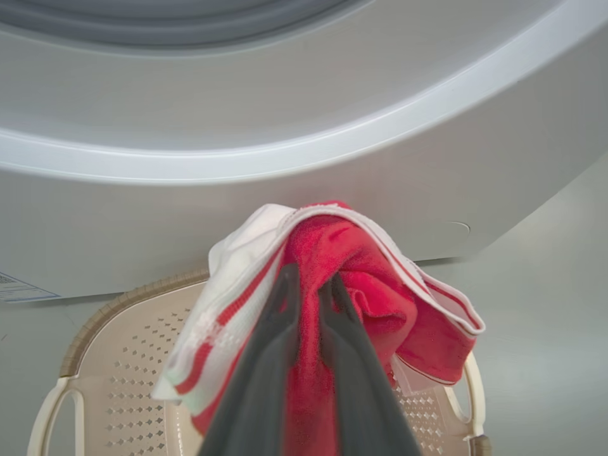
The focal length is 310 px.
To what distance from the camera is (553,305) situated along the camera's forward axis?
1.317ft

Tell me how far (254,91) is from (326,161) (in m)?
0.057

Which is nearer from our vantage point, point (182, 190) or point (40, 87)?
point (40, 87)

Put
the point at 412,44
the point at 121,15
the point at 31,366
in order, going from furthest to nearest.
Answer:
1. the point at 31,366
2. the point at 412,44
3. the point at 121,15

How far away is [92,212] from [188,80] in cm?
11.9

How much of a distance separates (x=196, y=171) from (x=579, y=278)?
0.534m

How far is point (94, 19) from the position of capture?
0.132 m

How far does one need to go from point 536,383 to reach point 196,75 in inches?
18.50

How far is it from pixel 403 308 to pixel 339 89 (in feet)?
0.423

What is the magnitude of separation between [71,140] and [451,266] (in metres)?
0.421

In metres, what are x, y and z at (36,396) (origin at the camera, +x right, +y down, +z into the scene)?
(-0.277, 0.173, 0.309)

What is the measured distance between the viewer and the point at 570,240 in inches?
17.91

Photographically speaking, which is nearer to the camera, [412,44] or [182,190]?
[412,44]

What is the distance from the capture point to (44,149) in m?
0.173

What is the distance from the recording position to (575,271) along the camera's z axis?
43.0cm

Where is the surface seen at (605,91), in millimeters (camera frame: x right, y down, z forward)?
(186, -85, 180)

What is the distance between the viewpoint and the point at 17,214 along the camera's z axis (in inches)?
8.07

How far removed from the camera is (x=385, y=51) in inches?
6.36

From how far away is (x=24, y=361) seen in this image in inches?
12.78

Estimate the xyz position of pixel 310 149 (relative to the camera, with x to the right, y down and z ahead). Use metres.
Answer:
(0.005, -0.048, 0.194)

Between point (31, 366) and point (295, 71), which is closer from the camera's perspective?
point (295, 71)

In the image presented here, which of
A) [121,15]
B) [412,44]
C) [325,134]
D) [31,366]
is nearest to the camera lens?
[121,15]

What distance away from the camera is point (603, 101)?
18.8 centimetres
